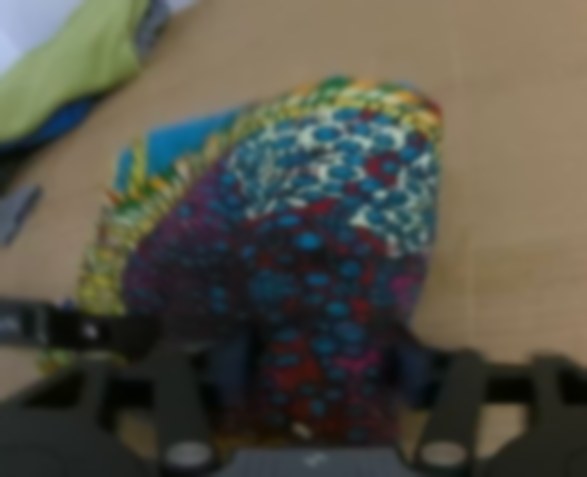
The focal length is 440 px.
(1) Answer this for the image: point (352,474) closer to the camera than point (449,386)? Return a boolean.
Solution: true
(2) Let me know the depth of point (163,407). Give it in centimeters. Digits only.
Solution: 7.4
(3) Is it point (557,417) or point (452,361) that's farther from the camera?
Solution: point (452,361)
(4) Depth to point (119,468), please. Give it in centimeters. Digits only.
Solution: 5.4
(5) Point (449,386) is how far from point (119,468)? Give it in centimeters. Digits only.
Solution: 6.3
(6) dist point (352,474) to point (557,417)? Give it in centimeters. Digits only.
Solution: 3.8
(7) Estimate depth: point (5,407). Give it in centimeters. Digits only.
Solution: 6.5
